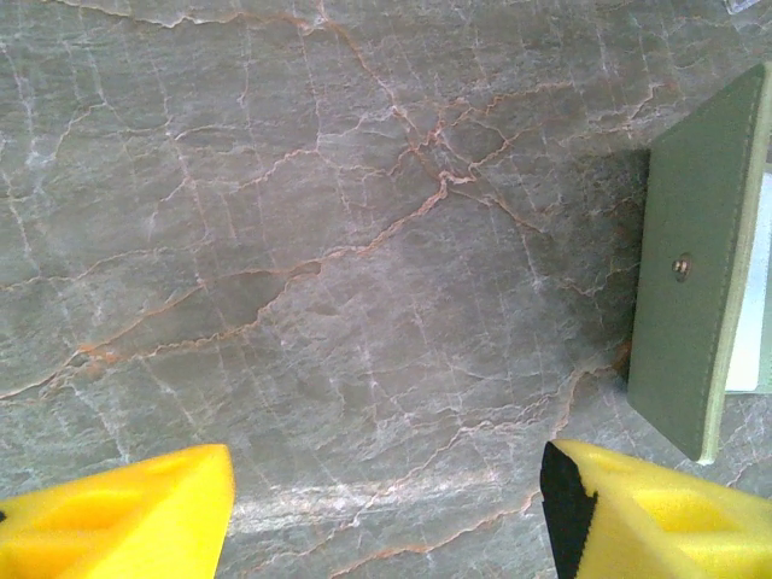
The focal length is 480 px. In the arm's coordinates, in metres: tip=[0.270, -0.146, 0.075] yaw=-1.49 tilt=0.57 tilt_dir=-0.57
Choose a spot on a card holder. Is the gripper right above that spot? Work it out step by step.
Card holder: pixel (694, 290)
Where the gripper would land: (316, 397)
Error right in the picture ≈ 0.100 m
Error up in the picture ≈ 0.033 m
Picture right, in the arm's axes = (cos(yaw), sin(yaw)) = (cos(-1.49), sin(-1.49)) = (0.081, -0.997)
Picture up, in the arm's axes = (-sin(yaw), cos(yaw)) = (0.997, 0.081)
Move = error right × picture right + error up × picture up = 0.100 × (0.081, -0.997) + 0.033 × (0.997, 0.081) = (0.041, -0.097) m
New position = tip + move = (0.270, -0.146) + (0.041, -0.097) = (0.311, -0.243) m
Distance to move = √(0.041² + (-0.097)²) = 0.105 m
Lined up (within 0.02 m)? 0.105 ≥ 0.02, so no
